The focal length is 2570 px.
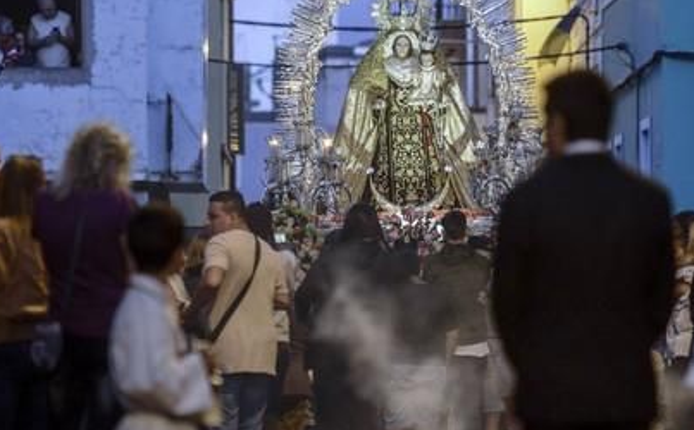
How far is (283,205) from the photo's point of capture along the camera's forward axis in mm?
32412

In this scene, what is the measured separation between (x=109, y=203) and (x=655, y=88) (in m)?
27.0

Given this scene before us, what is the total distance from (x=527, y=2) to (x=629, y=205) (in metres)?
49.8

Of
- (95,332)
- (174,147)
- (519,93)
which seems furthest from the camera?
(174,147)

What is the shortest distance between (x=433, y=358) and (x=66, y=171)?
6.78 m

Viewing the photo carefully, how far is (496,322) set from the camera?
7891 millimetres

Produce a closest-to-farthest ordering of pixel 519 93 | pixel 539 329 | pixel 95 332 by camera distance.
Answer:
1. pixel 539 329
2. pixel 95 332
3. pixel 519 93

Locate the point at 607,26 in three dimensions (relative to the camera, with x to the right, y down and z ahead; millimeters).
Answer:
(4428, -3212, 43719)

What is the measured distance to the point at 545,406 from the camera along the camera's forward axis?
781cm

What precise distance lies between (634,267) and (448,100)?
106ft

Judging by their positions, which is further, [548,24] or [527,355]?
[548,24]

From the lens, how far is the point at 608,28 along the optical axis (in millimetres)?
43499

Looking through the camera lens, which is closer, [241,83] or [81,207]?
[81,207]

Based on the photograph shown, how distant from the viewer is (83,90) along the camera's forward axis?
138 feet

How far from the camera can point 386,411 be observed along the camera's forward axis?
17416 mm

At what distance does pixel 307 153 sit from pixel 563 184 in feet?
97.8

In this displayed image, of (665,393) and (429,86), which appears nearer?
(665,393)

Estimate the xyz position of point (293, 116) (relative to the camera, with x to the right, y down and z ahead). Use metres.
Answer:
(-0.78, -1.44, 37.51)

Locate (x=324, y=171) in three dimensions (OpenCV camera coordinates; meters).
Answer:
(-0.33, -0.65, 38.12)

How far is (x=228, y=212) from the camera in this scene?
49.5 ft

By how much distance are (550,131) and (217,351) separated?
7.06 metres

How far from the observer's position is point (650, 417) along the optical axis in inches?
312

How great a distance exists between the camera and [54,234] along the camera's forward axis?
35.8 ft
